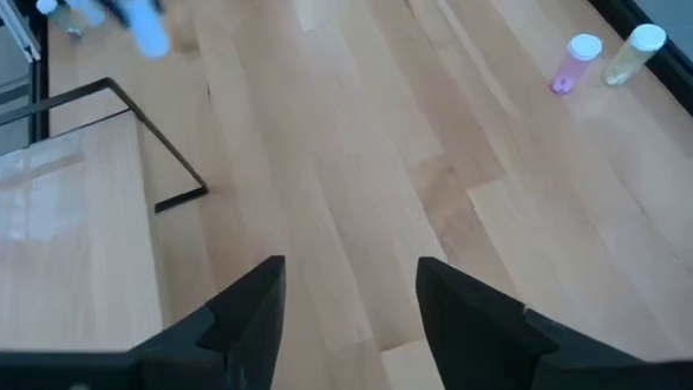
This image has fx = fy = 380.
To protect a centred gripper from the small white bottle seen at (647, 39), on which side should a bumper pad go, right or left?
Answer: Right
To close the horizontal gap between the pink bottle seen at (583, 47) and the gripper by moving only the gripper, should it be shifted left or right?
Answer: Right
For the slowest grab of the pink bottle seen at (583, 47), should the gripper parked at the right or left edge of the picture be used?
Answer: Left
